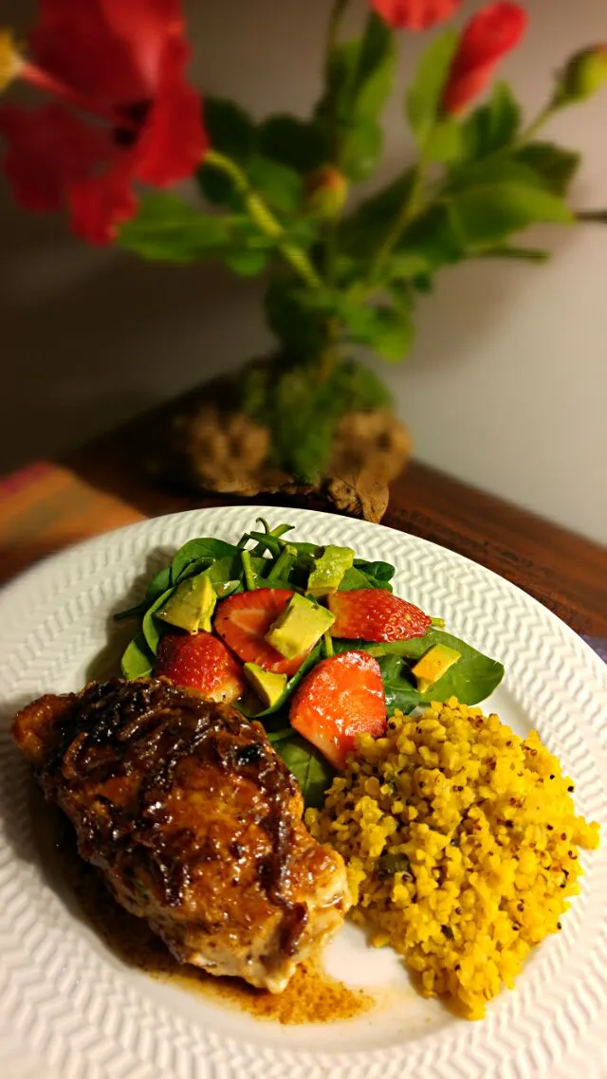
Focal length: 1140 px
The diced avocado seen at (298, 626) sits 40.0 cm from the camera.
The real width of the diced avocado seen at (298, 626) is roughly 1.6 cm.
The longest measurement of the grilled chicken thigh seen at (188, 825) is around 10.6 cm.
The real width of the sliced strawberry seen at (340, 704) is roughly 3.3 cm.
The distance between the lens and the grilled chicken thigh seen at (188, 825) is 32.8 cm.
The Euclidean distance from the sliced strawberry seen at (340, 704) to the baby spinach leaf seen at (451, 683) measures 4.3 cm.
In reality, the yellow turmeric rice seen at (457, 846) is 9.5 cm wide.
